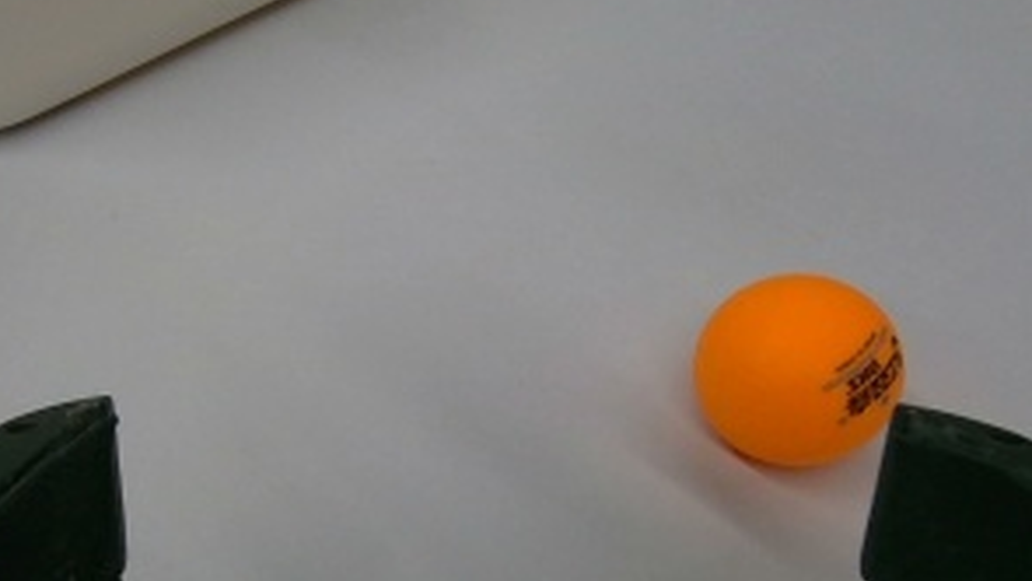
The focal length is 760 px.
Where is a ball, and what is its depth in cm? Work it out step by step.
Pixel: (799, 369)
Edges: (756, 286), (842, 458)
Size in pixels = sqrt((842 - 756)**2 + (458 - 286)**2) = 192 px
Real size ~ 3.8 cm
Distance = focal length * real size / size in pixels = 760 * 3.8 / 192 = 15.0 cm
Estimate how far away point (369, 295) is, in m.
0.21
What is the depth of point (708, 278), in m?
0.20
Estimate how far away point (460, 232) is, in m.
0.22
